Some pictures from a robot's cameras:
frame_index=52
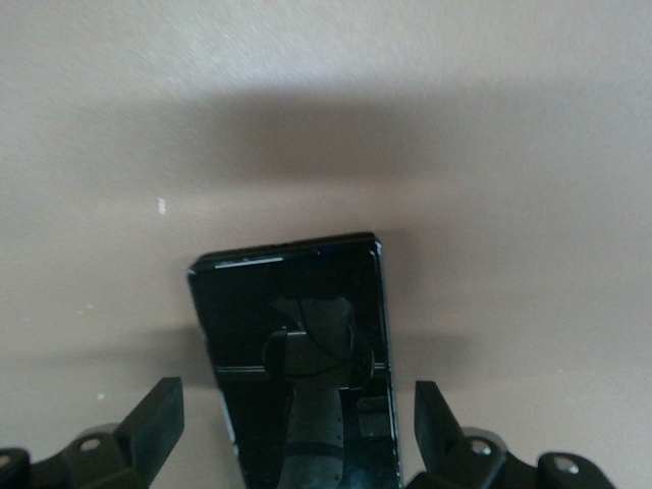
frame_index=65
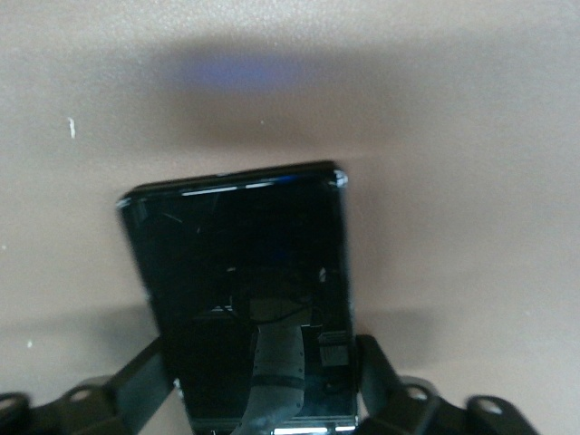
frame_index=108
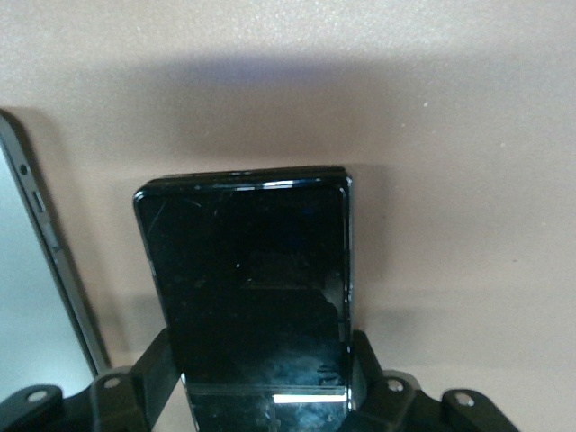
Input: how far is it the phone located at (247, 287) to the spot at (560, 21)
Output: About 0.123 meters
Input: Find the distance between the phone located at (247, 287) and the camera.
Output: About 0.125 meters
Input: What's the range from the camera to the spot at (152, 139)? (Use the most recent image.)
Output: About 0.118 meters
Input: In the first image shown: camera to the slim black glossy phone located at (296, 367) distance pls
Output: About 0.155 meters
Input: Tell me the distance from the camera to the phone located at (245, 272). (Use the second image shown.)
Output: About 0.119 meters
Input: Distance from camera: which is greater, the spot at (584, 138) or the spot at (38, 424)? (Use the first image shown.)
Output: The spot at (38, 424)
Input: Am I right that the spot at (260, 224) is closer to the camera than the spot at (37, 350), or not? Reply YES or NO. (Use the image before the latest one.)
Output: YES
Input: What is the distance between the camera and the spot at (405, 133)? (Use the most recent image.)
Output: About 0.111 meters
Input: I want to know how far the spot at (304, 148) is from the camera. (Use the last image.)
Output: About 0.116 meters
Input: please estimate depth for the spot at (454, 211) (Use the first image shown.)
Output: About 0.144 meters
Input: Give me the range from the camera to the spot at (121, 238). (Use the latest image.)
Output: About 0.134 meters
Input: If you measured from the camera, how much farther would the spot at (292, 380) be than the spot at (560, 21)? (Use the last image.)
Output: About 0.043 meters
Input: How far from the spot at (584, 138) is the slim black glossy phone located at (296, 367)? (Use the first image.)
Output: About 0.135 meters
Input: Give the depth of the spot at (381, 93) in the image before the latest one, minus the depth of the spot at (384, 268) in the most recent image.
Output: -0.026 meters
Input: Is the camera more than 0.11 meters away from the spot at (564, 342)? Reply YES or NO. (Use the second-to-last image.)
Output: YES
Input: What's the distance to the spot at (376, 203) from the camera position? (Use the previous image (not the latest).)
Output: About 0.119 meters
